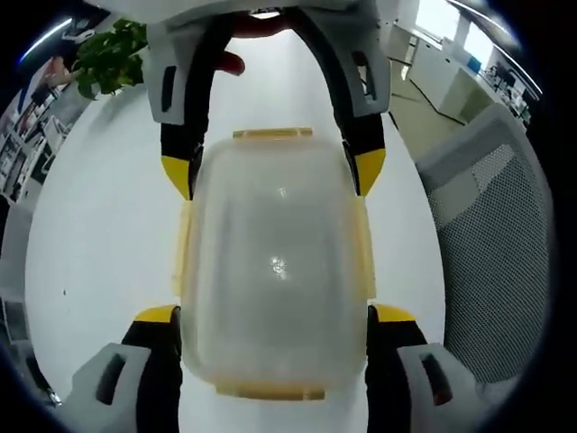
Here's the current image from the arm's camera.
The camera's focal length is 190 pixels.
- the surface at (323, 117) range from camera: 24.5 cm
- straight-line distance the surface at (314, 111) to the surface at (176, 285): 29.1 cm
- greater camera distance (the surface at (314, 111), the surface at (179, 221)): the surface at (314, 111)
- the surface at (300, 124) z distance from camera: 24.1 cm
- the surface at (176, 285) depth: 16.8 cm
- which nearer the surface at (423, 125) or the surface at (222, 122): the surface at (222, 122)
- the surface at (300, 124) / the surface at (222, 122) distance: 11.6 cm
